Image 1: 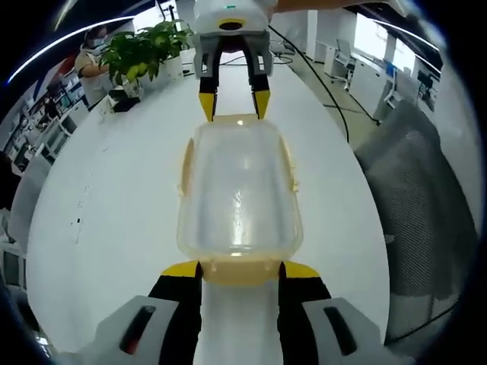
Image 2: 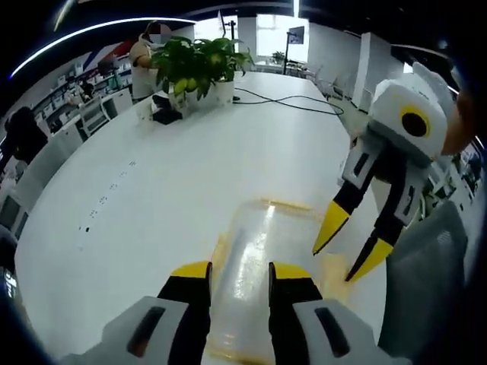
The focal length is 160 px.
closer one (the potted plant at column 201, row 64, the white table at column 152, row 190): the white table
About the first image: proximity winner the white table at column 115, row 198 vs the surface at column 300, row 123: the white table at column 115, row 198
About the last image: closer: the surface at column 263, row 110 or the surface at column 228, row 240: the surface at column 228, row 240
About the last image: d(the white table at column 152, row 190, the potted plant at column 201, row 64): 44 centimeters
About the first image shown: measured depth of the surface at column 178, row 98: 41 centimeters
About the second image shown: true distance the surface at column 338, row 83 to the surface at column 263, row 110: 286 centimeters
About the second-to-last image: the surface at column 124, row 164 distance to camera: 28 centimeters
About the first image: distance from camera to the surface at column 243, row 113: 33 centimeters
